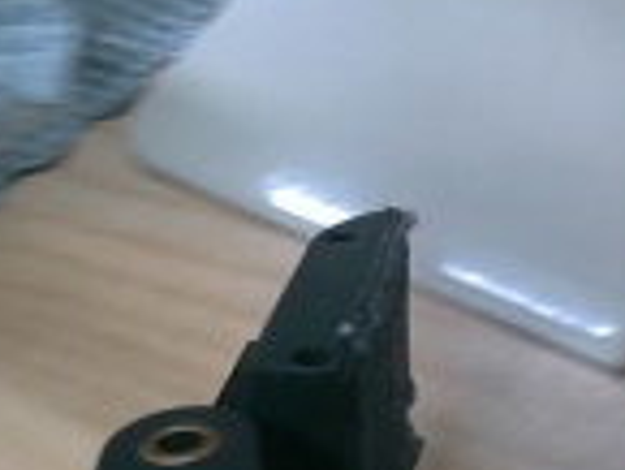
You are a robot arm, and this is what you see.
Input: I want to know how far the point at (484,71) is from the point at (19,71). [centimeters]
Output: 7.0 centimetres
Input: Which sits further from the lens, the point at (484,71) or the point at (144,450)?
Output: The point at (484,71)
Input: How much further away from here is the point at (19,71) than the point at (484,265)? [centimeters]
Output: 2.8 centimetres
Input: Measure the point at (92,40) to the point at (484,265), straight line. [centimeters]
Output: 7.6 centimetres
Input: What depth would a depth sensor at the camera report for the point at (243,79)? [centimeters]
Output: 15.3 centimetres
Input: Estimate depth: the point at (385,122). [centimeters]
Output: 14.1 centimetres
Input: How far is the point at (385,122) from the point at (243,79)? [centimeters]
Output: 2.6 centimetres
